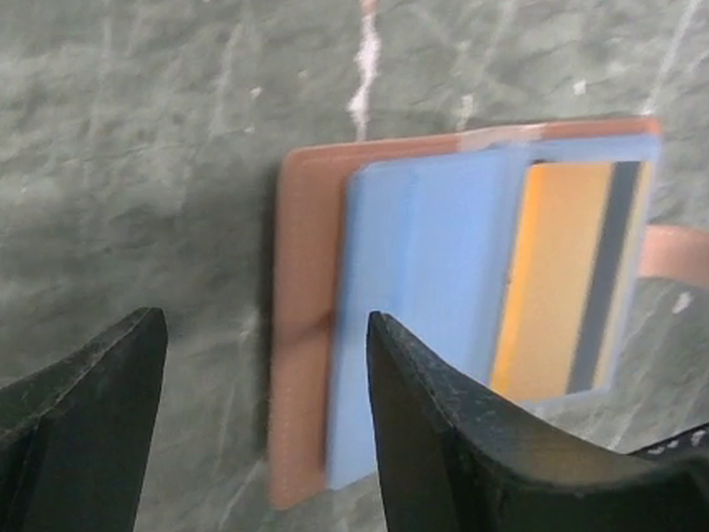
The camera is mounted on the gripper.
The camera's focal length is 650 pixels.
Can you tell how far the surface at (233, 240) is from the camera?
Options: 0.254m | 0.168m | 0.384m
0.168m
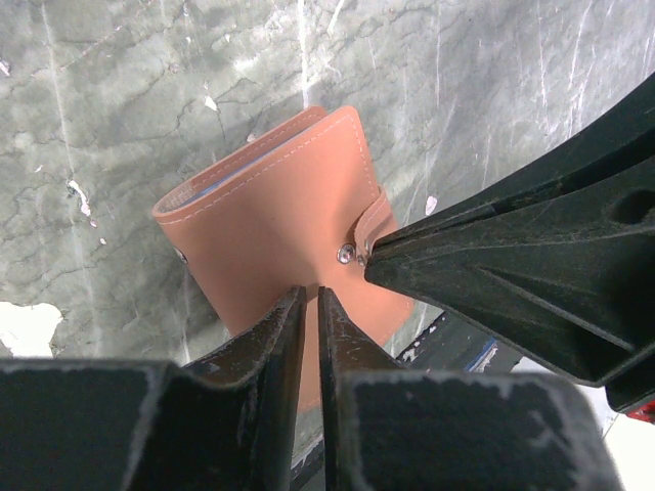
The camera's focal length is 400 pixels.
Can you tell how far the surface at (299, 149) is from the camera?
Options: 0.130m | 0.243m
0.130m
